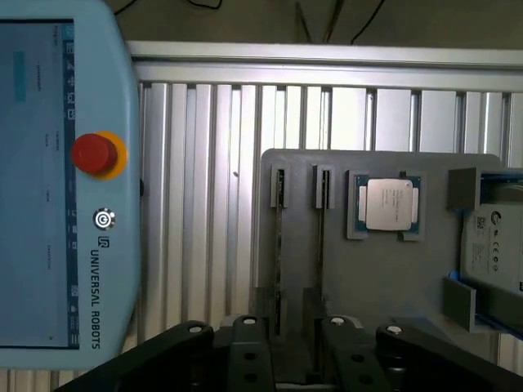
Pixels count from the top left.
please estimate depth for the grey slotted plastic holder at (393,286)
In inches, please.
Approx. 11.0 inches.
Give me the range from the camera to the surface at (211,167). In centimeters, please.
Approx. 29.0 centimeters.
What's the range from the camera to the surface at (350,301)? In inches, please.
Approx. 11.0 inches.
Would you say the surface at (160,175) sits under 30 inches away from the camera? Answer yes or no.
Yes.
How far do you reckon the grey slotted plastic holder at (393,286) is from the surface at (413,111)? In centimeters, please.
Approx. 15.7 centimeters.
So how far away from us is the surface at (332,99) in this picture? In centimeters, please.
Approx. 28.5 centimeters.
